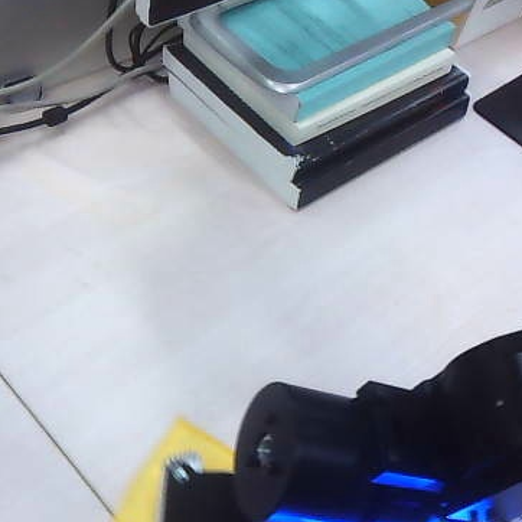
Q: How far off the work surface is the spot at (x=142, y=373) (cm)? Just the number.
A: 0.0
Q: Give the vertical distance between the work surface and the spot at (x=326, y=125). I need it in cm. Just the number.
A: 5.6
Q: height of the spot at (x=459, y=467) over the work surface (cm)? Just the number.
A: 23.2
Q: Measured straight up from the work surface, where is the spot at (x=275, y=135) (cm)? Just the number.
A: 4.9
